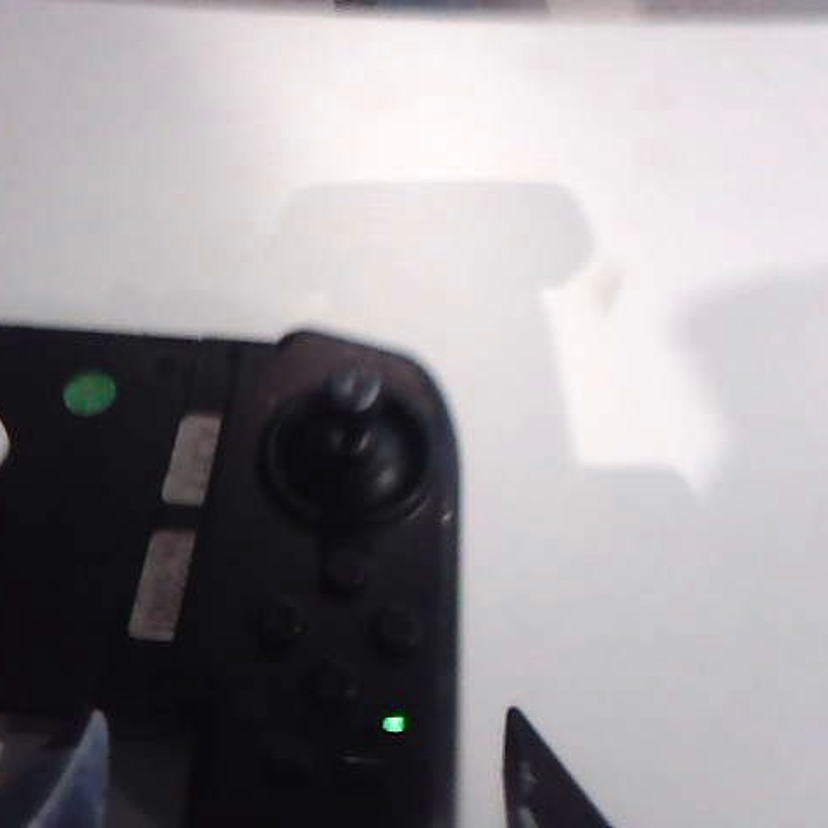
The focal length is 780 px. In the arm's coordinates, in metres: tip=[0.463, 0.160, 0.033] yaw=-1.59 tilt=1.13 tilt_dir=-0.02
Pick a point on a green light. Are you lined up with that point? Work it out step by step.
Green light: pixel (90, 392)
Spot straight below the gripper: (310, 751)
Gap right in the image ~ -0.048 m
Gap up in the image ~ 0.065 m
Image right, in the arm's axes = (cos(yaw), sin(yaw)) = (cos(-1.59), sin(-1.59)) = (-0.019, -1.000)
Image up, in the arm's axes = (-sin(yaw), cos(yaw)) = (1.000, -0.019)
Move = gap right * image right + gap up * image up = -0.048 * (-0.019, -1.000) + 0.065 * (1.000, -0.019) = (0.066, 0.047) m
New position = tip + move = (0.463, 0.160) + (0.066, 0.047) = (0.529, 0.207) m
Length of the move = sqrt(0.066**2 + 0.047**2) = 0.081 m
Lined up (within 0.02 m)? 0.081 >= 0.02, so no
